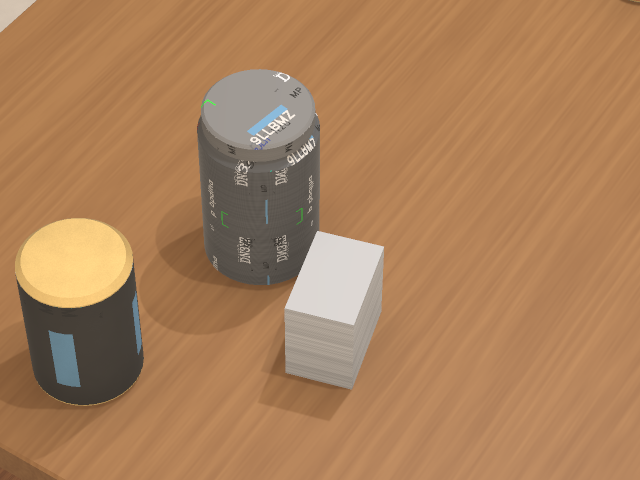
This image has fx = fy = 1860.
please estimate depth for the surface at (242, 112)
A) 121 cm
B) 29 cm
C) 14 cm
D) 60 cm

A

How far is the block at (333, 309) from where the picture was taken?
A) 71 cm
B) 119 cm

B

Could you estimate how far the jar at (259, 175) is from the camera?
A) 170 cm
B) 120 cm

B

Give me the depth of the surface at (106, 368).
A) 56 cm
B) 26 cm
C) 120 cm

C

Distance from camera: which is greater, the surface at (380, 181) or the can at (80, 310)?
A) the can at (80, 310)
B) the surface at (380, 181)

B

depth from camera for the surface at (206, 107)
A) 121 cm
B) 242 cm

A

